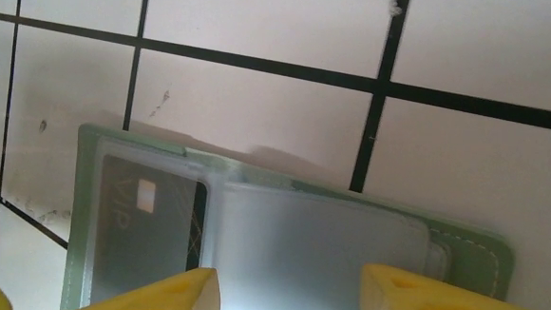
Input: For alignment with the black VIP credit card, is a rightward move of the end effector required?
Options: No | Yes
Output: No
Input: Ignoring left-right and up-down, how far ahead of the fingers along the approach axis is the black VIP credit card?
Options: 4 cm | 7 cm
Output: 4 cm
